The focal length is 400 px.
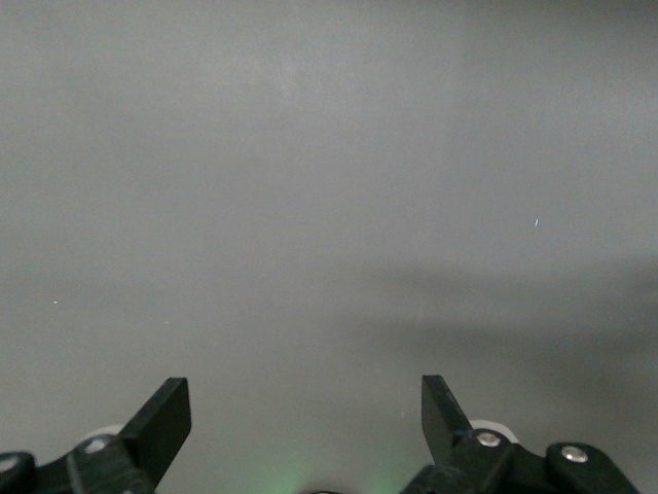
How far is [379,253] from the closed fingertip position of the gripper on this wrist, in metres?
0.40

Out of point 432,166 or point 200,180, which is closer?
point 432,166

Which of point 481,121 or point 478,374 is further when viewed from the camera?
point 478,374

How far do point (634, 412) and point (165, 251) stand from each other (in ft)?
2.36

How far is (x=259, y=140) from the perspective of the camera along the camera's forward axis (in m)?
0.54

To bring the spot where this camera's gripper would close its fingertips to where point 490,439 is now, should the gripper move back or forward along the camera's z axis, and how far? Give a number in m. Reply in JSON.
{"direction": "back", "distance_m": 0.059}

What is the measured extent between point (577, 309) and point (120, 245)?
66.0 centimetres

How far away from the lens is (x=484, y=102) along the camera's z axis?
1.628 ft

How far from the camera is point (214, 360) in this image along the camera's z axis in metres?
0.62

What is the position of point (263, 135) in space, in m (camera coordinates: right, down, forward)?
(-0.092, -0.156, 0.535)

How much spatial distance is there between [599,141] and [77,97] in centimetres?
69.5

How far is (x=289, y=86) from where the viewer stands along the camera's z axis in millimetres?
517

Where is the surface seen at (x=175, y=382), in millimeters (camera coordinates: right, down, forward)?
(-60, 50, 152)

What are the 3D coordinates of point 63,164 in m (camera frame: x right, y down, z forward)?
(-0.391, -0.127, 0.574)

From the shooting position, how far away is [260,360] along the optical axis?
61.1 centimetres

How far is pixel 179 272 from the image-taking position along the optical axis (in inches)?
23.35

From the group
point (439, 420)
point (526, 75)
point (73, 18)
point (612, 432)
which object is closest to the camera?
point (439, 420)

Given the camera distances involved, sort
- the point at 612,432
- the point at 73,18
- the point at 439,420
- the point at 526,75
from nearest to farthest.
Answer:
1. the point at 439,420
2. the point at 526,75
3. the point at 73,18
4. the point at 612,432

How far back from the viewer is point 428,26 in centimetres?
48.4

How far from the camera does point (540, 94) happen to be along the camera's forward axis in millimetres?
487

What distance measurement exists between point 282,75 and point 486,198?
0.31 metres

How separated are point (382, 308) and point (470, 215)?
17.5 cm

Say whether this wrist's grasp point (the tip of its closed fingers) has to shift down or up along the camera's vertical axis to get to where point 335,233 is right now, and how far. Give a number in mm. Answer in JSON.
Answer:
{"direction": "up", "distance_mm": 88}

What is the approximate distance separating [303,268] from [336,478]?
14.01 inches

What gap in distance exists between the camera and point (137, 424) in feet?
0.39

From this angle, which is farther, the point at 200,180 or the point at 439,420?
the point at 200,180

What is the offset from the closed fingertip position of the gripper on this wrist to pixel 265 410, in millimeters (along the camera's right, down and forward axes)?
(-95, 189, 466)
